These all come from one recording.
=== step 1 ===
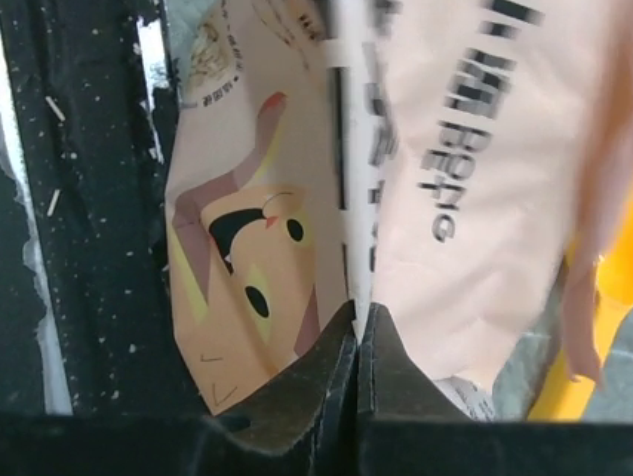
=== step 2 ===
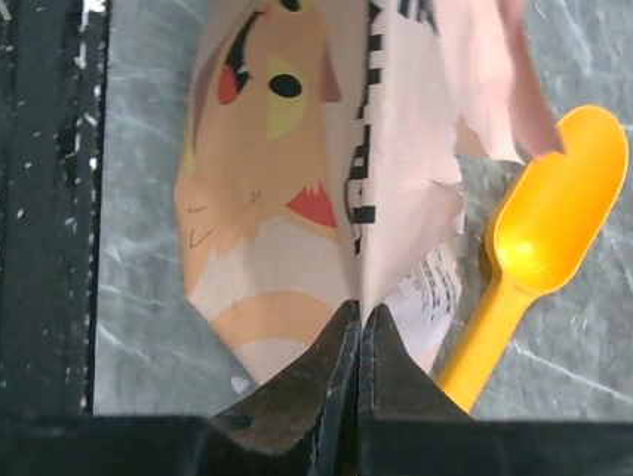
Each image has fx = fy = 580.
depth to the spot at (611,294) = 0.386 m
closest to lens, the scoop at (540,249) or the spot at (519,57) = the spot at (519,57)
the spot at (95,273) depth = 0.313 m
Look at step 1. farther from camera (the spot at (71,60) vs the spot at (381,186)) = the spot at (71,60)
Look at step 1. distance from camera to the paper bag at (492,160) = 0.149 m
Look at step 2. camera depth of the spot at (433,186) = 0.153 m
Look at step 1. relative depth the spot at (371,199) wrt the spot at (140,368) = -0.142 m
